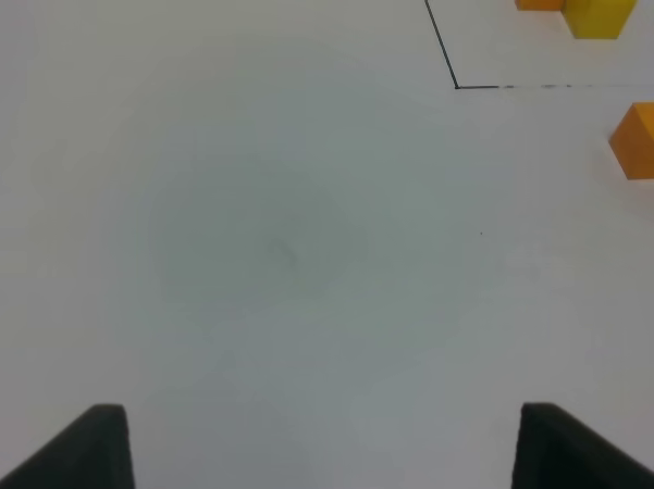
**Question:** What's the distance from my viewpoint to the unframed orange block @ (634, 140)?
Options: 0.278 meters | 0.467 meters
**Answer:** 0.467 meters

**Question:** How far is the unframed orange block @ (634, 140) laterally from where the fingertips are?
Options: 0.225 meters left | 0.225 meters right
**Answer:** 0.225 meters right

